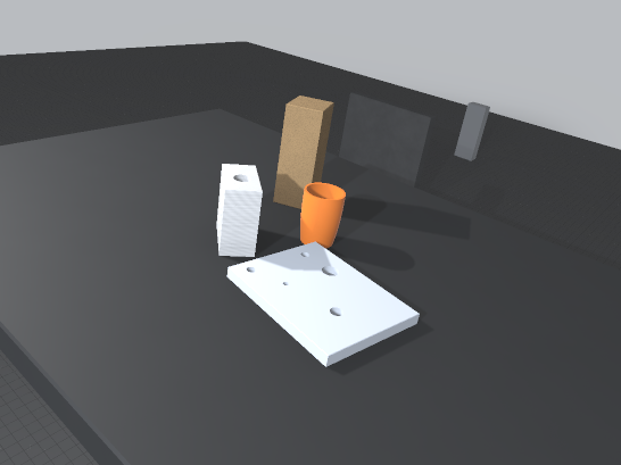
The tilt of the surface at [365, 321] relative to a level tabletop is 0°.
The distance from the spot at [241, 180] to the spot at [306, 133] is 11.9 cm.
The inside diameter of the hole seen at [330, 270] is 1.7 cm.
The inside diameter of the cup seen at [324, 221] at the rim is 4.0 cm.
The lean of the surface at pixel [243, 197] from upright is 0°.
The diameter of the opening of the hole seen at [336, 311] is 1.2 cm.
